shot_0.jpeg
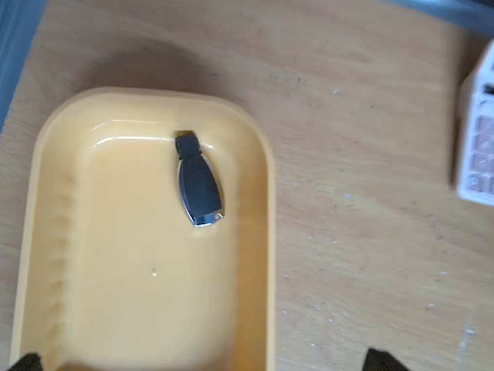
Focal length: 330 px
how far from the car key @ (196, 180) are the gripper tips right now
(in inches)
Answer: 7.6
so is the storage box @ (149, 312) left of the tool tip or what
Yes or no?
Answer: yes
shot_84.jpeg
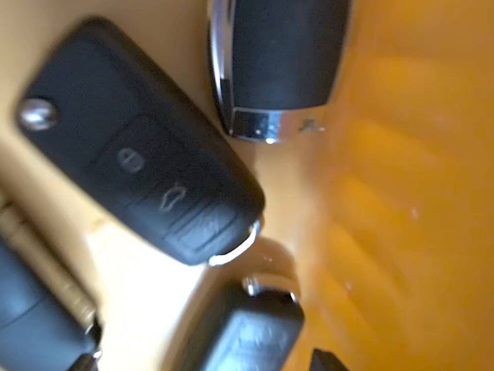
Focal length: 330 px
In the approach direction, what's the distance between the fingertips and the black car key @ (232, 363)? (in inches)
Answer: 0.6
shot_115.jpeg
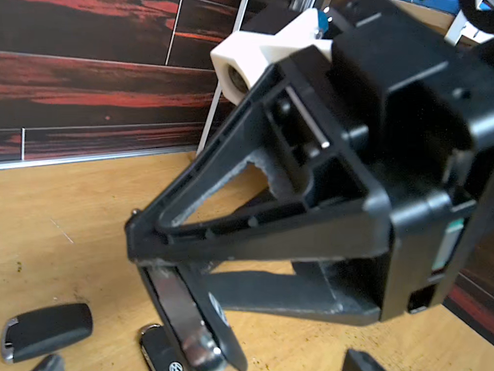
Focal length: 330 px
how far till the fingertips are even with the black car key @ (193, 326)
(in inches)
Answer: 0.4
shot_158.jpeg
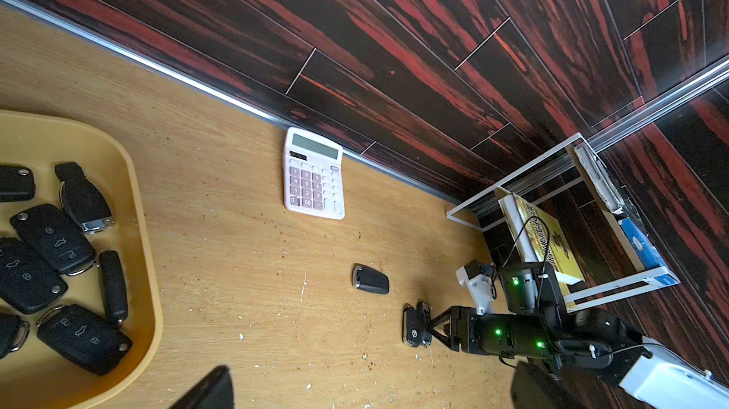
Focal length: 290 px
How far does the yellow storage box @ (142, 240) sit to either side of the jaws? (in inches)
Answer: left: 8.7
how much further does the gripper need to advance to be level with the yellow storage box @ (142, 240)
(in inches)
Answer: 7.1
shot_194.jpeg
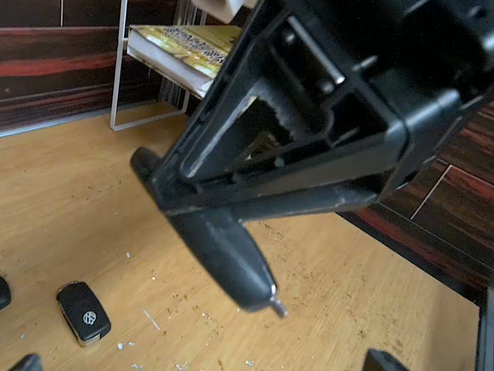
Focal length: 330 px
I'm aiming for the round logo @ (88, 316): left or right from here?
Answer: left
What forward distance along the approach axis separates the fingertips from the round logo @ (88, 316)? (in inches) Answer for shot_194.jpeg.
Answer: 6.9
